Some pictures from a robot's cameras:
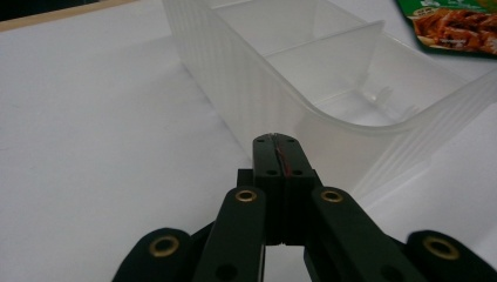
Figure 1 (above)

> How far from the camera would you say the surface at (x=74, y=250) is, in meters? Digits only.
0.140
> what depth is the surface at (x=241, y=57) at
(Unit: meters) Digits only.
0.118
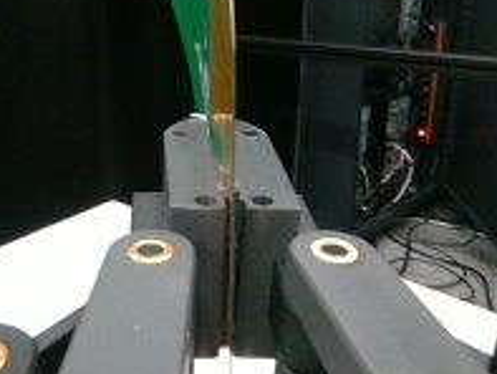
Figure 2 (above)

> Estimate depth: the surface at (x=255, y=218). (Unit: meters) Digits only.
0.082
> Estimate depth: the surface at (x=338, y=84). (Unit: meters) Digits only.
1.637
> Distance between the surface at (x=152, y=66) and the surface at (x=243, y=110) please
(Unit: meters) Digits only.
0.306
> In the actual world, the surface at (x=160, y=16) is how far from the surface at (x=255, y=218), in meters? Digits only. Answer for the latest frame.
1.562
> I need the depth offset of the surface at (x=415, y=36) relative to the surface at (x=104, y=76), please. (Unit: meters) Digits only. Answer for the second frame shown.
0.589
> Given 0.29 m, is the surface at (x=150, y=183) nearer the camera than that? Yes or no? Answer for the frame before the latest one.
yes
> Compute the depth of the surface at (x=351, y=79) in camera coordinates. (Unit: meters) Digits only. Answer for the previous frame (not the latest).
0.220
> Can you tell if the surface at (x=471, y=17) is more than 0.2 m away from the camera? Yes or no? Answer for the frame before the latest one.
yes
